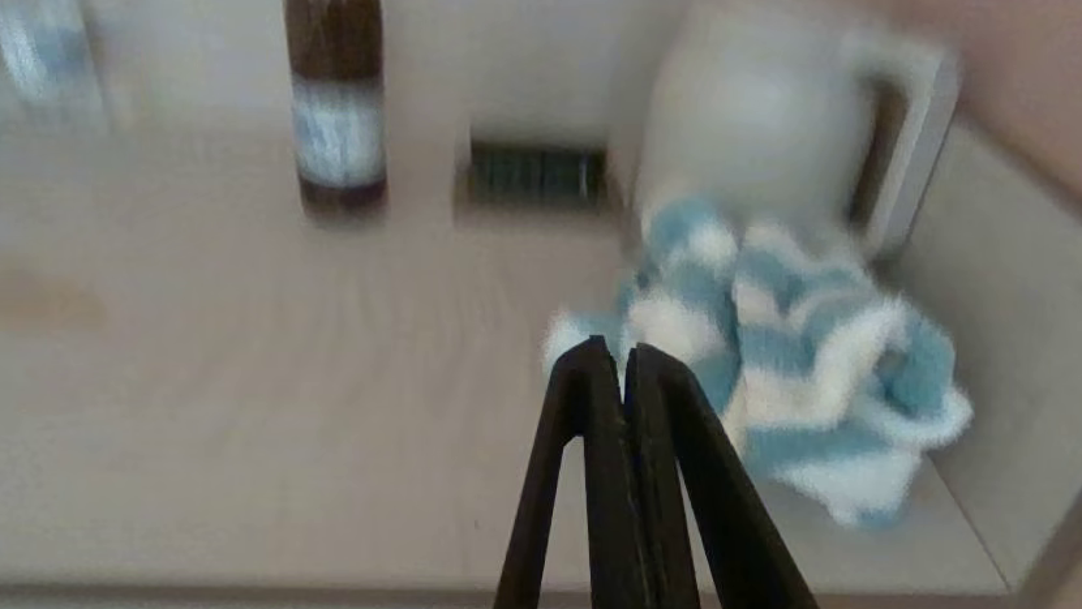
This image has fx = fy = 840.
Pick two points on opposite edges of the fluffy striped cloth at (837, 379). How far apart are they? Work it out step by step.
Real span: about 17.4 cm
Opposite edges: (634, 271), (952, 440)
Span in the image = sqrt((952 - 634)^2 + (440 - 271)^2) = 360 px
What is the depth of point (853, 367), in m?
0.34
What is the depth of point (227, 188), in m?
0.63
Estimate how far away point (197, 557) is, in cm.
36.4
